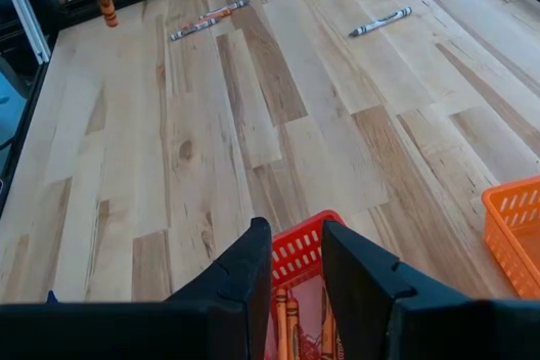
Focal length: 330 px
Should a centred tool travel away from or towards the right side of the frame to grab the orange basket seen at column 539, row 207?
Options: towards | away from
Answer: towards
If arms enter from the left and right edges of the photo and the nearer arm always does the grasp, should the right arm take the orange basket seen at column 539, row 207?
Options: yes | no
Answer: yes
